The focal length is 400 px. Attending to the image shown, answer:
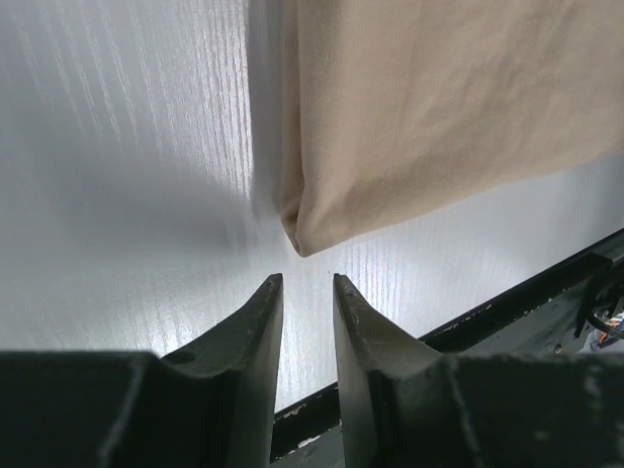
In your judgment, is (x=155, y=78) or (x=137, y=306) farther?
(x=137, y=306)

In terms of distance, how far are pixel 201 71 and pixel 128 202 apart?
46mm

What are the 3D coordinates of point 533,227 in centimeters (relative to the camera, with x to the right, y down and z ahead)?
(15.1, -0.4, 26.6)

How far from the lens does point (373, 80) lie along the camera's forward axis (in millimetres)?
140

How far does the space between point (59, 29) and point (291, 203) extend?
0.280 feet

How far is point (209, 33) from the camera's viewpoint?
11.2 cm

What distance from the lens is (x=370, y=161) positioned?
157 millimetres

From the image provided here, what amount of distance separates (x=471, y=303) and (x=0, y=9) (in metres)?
0.27

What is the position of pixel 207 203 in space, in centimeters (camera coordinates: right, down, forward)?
(-3.6, -1.1, 13.5)

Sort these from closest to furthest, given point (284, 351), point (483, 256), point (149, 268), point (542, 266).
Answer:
point (149, 268) → point (284, 351) → point (483, 256) → point (542, 266)

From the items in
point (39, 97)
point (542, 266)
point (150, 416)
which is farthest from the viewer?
point (542, 266)

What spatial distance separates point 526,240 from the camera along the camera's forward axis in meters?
0.27

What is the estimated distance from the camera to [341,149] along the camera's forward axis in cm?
14.3

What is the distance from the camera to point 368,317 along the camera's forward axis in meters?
0.10

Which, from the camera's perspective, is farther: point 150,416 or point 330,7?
point 330,7

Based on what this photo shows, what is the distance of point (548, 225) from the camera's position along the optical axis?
0.28 meters

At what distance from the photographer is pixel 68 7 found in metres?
0.09

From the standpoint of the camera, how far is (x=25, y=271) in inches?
4.50

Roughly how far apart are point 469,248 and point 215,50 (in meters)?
0.18

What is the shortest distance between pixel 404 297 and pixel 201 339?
156mm

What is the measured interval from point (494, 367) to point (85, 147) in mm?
115

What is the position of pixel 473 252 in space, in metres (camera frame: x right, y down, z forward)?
(0.099, 0.011, 0.239)

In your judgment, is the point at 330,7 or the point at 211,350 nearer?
the point at 211,350
